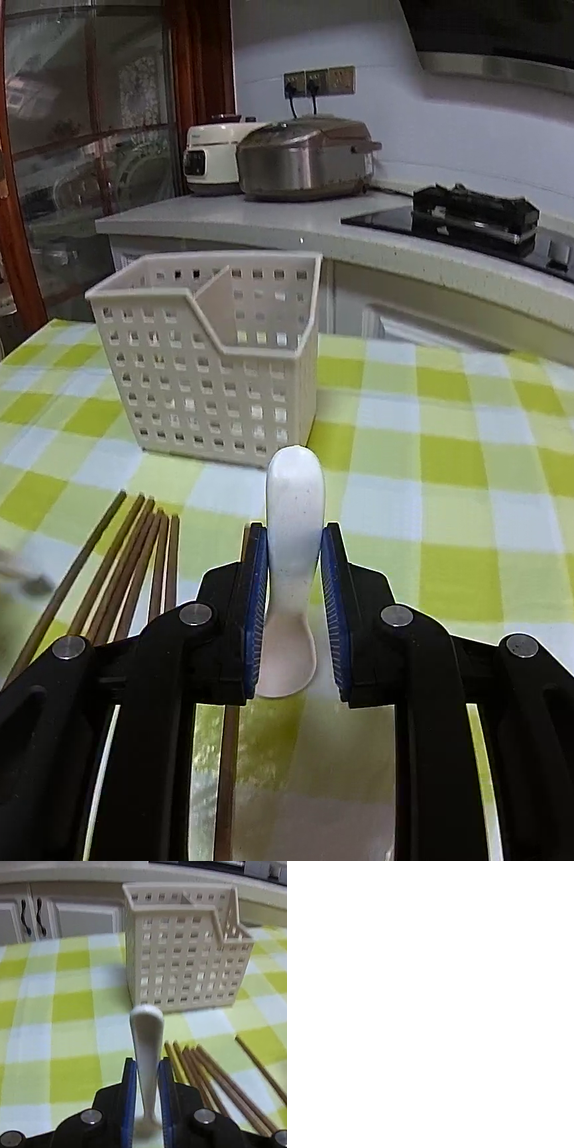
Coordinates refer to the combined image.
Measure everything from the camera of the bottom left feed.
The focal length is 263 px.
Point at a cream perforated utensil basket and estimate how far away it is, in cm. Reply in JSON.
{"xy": [187, 952], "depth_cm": 27.9}
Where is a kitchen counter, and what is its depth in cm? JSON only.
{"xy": [107, 863], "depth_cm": 62.8}
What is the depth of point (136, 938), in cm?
25.6
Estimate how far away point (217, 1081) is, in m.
0.266
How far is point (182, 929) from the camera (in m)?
0.258
